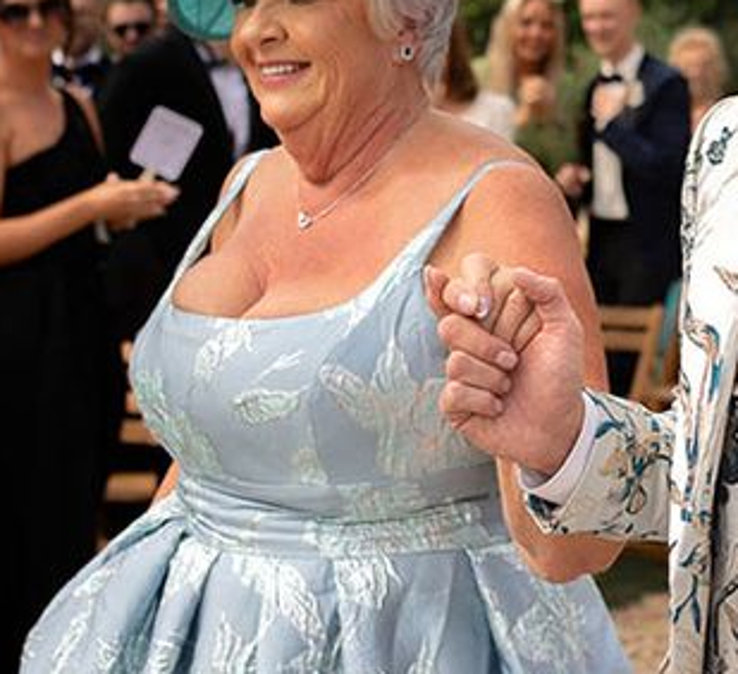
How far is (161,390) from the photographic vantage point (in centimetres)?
305

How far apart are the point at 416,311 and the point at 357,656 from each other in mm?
435

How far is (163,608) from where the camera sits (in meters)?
3.04

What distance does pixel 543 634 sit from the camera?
3007mm

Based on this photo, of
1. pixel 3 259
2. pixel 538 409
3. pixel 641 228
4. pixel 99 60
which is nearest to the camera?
pixel 538 409

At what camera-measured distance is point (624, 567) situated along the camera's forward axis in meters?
8.49

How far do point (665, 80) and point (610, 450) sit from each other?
6.27 metres

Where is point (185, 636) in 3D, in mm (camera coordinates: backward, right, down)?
(-3016, -238, 387)

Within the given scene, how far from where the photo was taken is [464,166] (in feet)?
9.89

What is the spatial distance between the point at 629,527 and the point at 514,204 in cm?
61

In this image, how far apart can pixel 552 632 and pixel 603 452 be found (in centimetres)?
69

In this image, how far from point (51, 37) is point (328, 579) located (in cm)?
314

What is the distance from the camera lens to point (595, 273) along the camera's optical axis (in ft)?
29.3

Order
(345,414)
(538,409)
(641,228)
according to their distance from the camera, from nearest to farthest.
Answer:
1. (538,409)
2. (345,414)
3. (641,228)

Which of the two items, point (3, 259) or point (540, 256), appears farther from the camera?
point (3, 259)

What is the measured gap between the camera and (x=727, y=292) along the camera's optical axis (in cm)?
232

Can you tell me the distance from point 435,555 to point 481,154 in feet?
1.74

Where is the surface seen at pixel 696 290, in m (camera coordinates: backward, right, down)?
(-2.38, 0.34, -0.05)

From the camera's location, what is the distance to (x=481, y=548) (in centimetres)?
302

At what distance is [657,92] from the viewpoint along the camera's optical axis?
27.8 ft

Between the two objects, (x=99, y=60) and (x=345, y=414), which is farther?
(x=99, y=60)

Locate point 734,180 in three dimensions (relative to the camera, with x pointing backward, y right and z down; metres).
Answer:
(-2.40, 0.38, -0.16)

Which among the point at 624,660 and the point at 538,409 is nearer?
the point at 538,409
